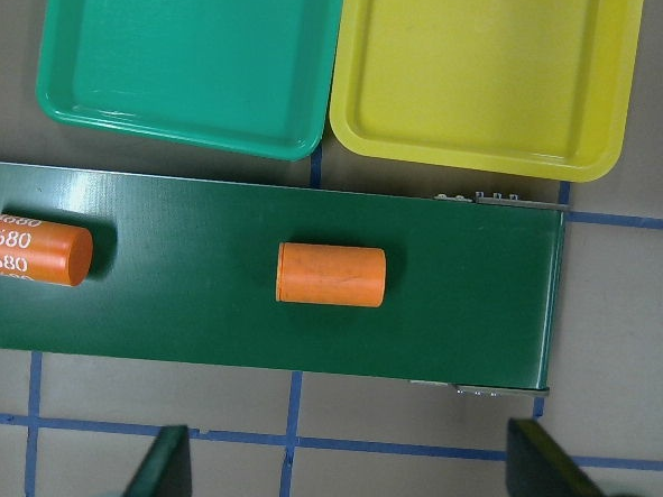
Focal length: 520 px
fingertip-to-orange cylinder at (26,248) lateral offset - left by 8.8in
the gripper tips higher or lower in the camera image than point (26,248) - lower
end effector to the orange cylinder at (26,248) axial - 9.3in
